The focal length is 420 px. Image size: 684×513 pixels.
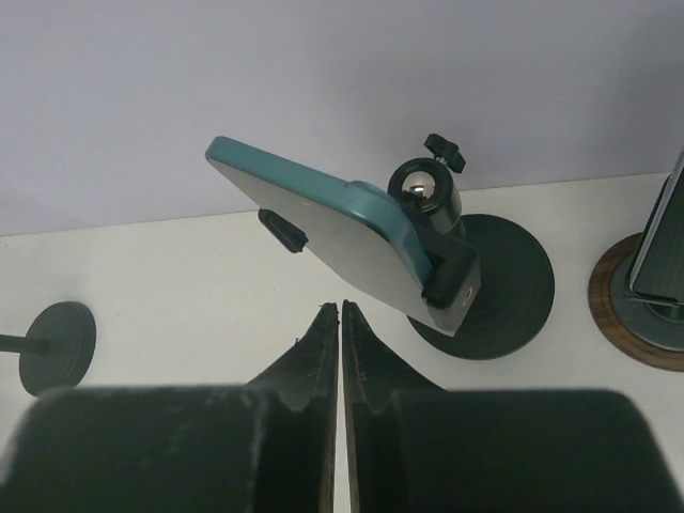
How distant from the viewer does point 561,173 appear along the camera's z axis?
0.308 meters

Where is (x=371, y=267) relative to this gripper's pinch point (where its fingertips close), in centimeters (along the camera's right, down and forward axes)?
(1.2, -1.6, 0.2)

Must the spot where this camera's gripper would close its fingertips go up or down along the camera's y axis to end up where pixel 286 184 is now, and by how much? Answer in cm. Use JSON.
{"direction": "up", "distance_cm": 3.8}

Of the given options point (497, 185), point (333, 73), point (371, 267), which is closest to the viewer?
point (371, 267)

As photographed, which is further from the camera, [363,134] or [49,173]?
[49,173]

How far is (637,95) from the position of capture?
22.9 cm

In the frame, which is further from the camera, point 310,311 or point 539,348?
point 310,311

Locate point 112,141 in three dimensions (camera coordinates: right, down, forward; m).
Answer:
(-0.185, -0.097, 0.333)

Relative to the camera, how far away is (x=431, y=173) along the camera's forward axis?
183 millimetres

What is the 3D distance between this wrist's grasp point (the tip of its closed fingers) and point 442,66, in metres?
0.155

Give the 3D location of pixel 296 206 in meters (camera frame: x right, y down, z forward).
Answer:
(-0.014, -0.016, 0.123)

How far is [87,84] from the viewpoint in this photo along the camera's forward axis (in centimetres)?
26.9

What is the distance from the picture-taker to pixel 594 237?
30.1 centimetres

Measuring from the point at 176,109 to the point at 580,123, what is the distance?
0.864 ft

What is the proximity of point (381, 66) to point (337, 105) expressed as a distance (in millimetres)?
43

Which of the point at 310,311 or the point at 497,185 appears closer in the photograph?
the point at 497,185

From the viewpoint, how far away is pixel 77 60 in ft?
0.815

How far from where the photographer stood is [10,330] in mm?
551

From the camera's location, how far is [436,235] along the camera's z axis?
141 millimetres

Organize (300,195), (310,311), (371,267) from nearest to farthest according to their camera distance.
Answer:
(300,195) → (371,267) → (310,311)

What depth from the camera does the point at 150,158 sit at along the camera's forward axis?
0.353 meters

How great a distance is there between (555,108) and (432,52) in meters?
0.086

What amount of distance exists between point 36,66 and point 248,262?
8.85 inches

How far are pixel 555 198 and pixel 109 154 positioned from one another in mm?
368

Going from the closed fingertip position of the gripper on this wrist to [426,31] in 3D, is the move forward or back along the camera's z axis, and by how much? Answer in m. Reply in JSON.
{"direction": "forward", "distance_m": 0.055}

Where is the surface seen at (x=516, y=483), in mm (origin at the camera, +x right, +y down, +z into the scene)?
(12, 16, 29)

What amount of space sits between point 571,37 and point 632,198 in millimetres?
153
